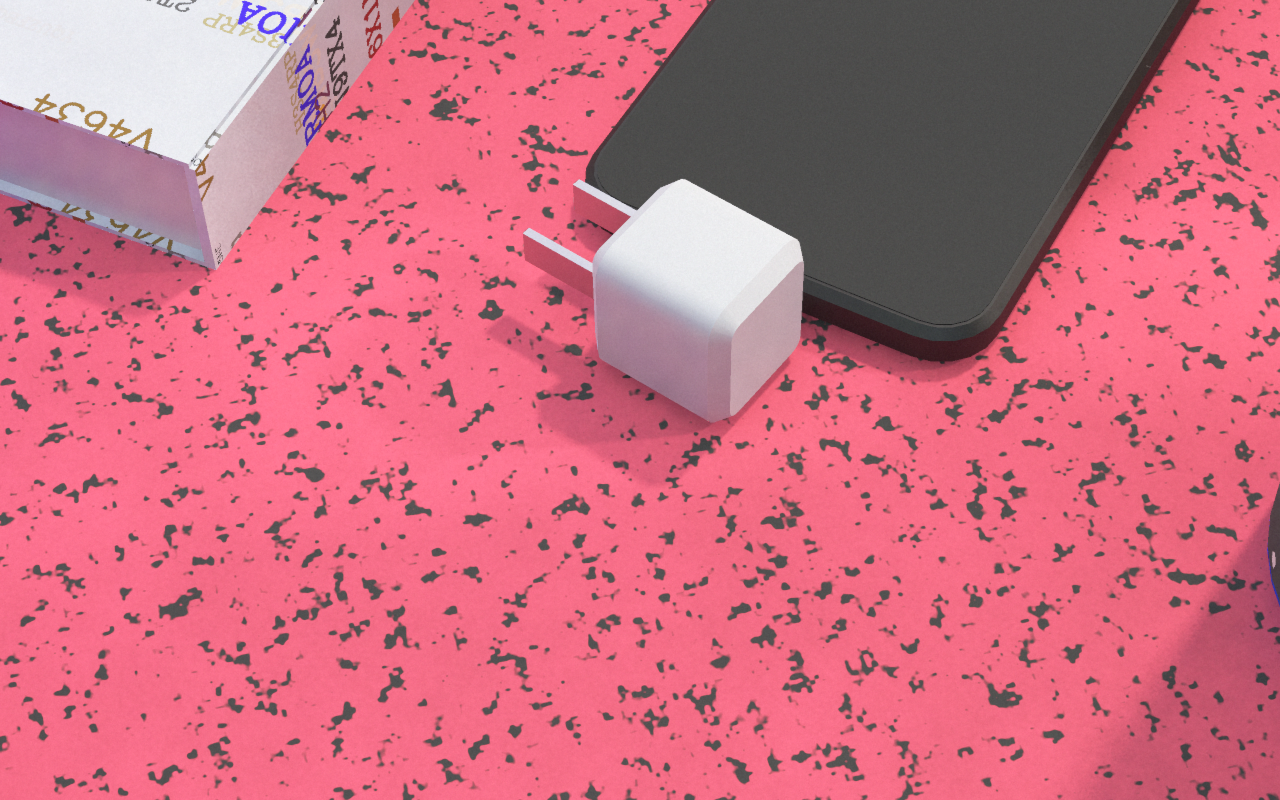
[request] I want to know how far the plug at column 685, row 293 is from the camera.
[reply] ~0.391 meters
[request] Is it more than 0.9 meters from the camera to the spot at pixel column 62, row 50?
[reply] nope
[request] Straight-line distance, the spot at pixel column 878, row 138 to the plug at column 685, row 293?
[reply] ~0.060 meters
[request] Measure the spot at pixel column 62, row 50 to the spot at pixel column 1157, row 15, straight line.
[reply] ~0.182 meters
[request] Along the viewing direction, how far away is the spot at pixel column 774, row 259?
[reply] ~0.395 meters
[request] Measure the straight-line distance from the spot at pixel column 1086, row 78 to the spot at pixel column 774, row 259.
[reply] ~0.079 meters
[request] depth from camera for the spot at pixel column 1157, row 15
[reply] ~0.450 meters
